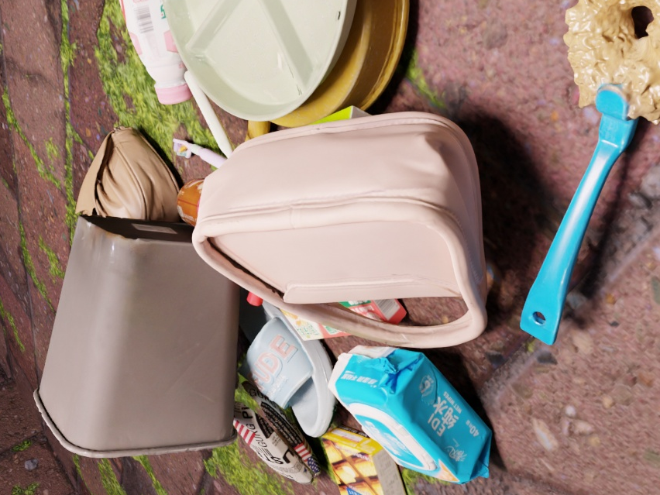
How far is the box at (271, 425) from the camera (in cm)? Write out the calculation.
Opposite edges: (235, 403), (312, 480)
Physical span ≈ 13.1 cm
Span in the image = √((312 - 235)² + (480 - 403)²) = 109 px
Focal length ≈ 710 px
Depth = focal length × physical span / span in the image = 710 × 13.1 / 109 = 85.3 cm
